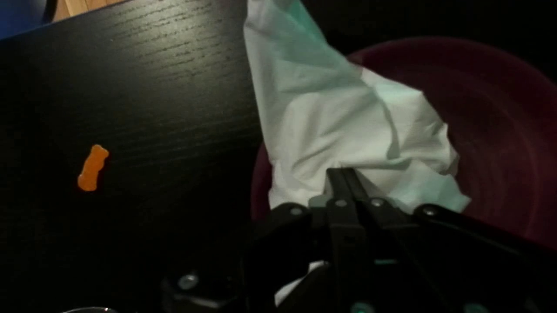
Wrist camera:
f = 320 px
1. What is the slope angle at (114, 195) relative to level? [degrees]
0
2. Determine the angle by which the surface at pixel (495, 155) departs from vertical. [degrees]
89
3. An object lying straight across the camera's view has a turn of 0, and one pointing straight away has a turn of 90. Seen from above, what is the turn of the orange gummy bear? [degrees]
65
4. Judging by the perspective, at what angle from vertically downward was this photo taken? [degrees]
12
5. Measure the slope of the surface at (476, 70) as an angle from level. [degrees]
52
